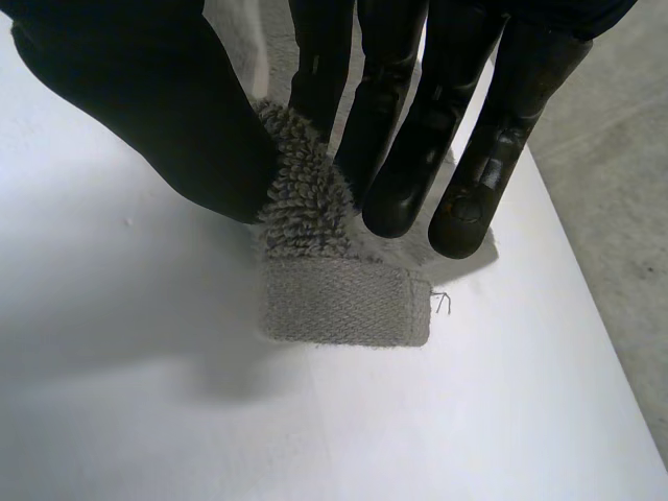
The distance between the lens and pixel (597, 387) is 18.3 inches.
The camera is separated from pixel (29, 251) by 5.7 inches.
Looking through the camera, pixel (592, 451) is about 15.3 inches away.
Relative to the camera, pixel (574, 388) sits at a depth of 16.4 inches.
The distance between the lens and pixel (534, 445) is 12.5 inches.
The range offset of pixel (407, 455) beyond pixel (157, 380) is 2.7 inches.
